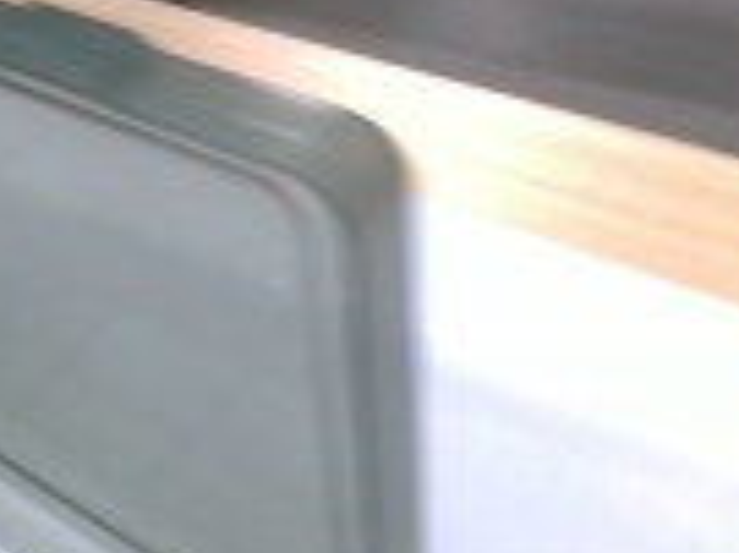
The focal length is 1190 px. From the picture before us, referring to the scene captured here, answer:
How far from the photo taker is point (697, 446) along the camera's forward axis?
31.7 cm

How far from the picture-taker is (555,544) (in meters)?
0.29

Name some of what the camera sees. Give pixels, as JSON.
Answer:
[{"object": "lid", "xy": [24, 276]}]

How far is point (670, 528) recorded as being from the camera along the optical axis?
29.7cm

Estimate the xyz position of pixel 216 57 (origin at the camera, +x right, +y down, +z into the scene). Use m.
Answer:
(-0.068, -0.096, 0.517)

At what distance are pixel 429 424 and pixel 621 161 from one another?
17.0 centimetres

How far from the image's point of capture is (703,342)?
13.60 inches

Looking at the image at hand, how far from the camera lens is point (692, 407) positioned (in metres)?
0.33

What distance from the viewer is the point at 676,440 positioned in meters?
0.32

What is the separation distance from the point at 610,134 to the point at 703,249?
0.07 meters

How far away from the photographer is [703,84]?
1.58m

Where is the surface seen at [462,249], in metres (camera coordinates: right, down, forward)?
(0.027, -0.009, 0.377)

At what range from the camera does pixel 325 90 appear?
0.49m
